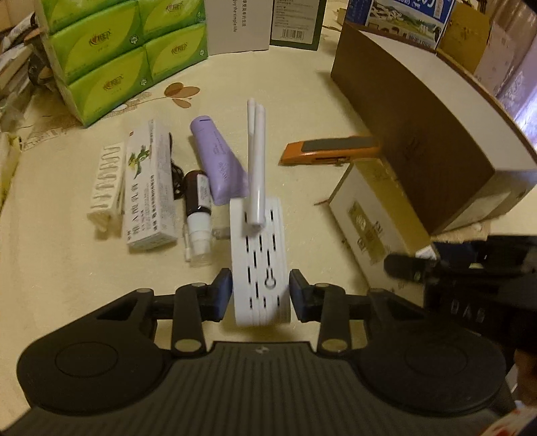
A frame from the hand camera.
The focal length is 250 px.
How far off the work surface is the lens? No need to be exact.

20 centimeters

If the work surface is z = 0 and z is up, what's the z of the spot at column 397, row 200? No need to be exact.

7 centimeters

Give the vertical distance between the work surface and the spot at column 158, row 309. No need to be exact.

10 centimeters

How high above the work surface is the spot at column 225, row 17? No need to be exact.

8 centimeters

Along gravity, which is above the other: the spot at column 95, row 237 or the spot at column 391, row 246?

the spot at column 391, row 246

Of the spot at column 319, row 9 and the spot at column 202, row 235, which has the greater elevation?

the spot at column 319, row 9

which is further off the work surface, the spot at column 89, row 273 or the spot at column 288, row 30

the spot at column 288, row 30

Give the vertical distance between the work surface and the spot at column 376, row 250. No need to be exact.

4 centimeters

